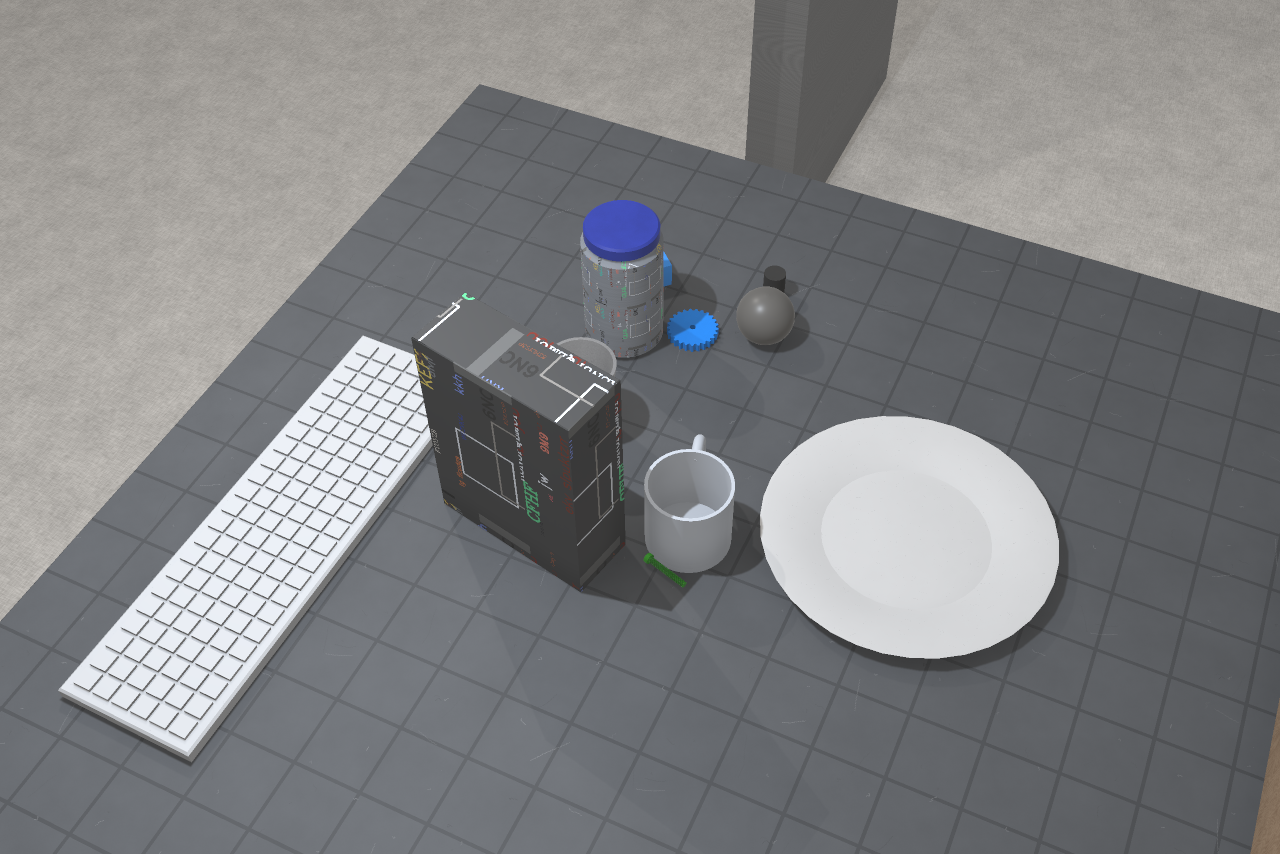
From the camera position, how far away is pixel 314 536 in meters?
1.172

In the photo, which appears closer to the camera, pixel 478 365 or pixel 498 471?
pixel 478 365

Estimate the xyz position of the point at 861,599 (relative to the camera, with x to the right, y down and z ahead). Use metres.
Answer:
(0.185, 0.144, 1.139)

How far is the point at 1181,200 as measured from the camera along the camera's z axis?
99.47 inches

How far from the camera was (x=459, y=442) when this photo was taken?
1114 millimetres

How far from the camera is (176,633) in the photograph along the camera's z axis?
3.646ft

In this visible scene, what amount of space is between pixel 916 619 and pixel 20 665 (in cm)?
73.6

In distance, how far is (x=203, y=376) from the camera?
2.267 meters

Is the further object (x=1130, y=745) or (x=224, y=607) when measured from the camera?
(x=224, y=607)

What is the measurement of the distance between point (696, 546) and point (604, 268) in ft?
0.897

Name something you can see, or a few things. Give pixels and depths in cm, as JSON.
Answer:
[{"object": "ball", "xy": [765, 315], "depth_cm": 129.3}, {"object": "keyboard", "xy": [260, 556], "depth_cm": 115.9}]

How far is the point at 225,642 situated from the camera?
3.627ft

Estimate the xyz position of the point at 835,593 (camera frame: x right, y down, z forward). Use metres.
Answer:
(0.164, 0.139, 1.139)

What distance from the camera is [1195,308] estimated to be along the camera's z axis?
1362 millimetres

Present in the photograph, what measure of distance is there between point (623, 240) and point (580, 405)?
0.885ft

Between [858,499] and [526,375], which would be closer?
[526,375]

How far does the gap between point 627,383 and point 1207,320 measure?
0.581 meters

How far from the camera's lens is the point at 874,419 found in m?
1.251
